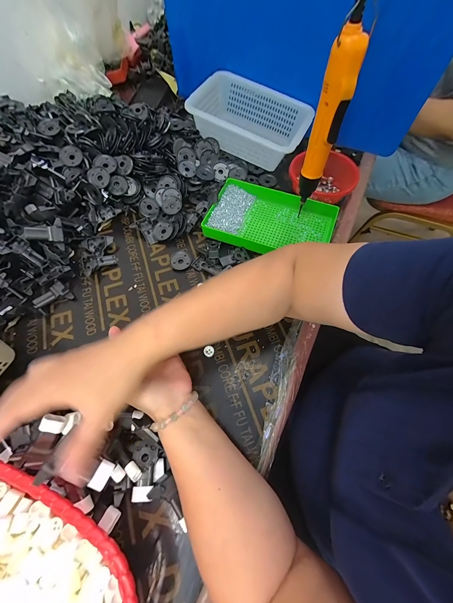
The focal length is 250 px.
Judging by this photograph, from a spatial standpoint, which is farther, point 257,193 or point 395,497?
point 257,193

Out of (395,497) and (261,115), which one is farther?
(261,115)

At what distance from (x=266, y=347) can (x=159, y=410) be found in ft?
0.66

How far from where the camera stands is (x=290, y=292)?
0.30 m

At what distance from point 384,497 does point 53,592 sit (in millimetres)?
330

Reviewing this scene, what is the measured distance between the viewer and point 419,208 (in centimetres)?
91.5

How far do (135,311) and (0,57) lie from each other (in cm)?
79.0

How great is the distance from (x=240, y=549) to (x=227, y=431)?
0.13 m

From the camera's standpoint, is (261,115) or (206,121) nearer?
(206,121)

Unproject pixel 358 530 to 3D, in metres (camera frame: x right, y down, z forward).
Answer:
(0.113, 0.197, 0.212)

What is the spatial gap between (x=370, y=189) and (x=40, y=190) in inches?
39.62

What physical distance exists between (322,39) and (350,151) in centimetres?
25.1

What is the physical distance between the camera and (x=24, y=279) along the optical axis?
459 millimetres

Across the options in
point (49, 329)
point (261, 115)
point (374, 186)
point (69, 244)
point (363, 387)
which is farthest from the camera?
point (374, 186)

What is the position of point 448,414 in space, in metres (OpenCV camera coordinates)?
(0.164, 0.083, 0.182)

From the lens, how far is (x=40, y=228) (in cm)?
44.4

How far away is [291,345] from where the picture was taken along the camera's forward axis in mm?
417

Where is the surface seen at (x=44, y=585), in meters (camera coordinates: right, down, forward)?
(-0.183, 0.285, 0.247)

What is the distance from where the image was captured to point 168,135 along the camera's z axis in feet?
1.80

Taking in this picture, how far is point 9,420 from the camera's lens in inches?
8.91

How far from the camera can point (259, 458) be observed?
349 mm

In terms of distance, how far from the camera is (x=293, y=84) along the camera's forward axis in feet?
2.02

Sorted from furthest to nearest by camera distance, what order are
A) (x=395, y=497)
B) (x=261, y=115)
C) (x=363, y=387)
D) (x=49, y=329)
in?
(x=261, y=115)
(x=49, y=329)
(x=363, y=387)
(x=395, y=497)
